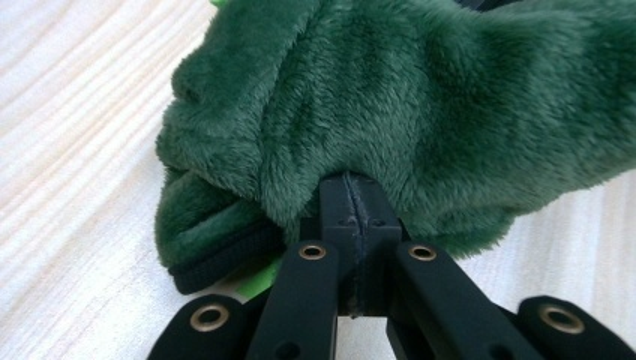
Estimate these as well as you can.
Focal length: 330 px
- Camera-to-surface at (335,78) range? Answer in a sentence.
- The range from the camera to the surface at (335,78) is 9.7 centimetres.
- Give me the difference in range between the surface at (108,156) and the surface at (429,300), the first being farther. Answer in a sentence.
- Along the optical axis, the surface at (108,156) lies beyond the surface at (429,300) by 7.3 centimetres.
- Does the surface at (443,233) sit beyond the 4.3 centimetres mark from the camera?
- yes
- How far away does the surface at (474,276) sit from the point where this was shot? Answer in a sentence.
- Judging by eye, the surface at (474,276) is 12.6 centimetres from the camera.
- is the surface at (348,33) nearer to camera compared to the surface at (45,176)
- yes
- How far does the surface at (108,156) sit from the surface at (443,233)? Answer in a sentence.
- The real-world distance between the surface at (443,233) and the surface at (108,156) is approximately 12.8 centimetres.
